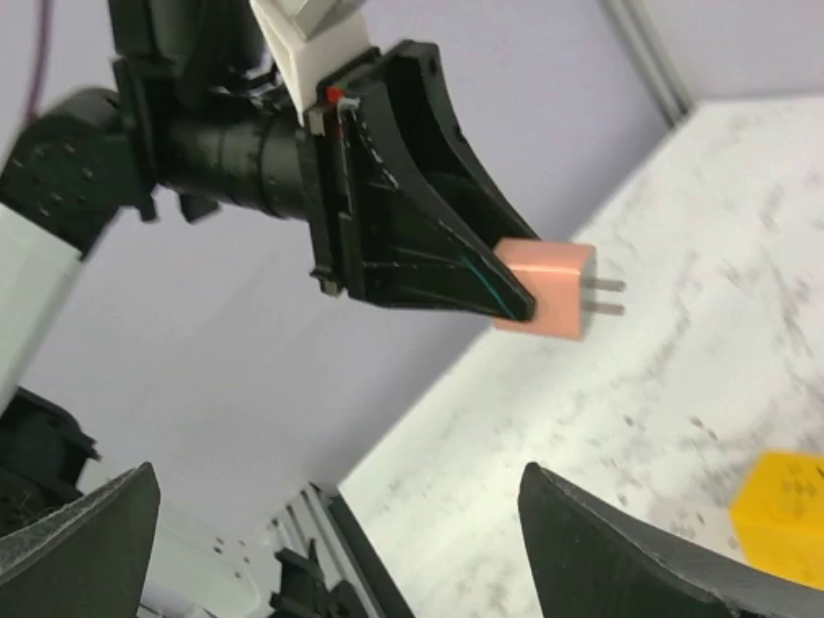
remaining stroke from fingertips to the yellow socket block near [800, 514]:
9.7 cm
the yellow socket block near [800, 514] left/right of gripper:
right
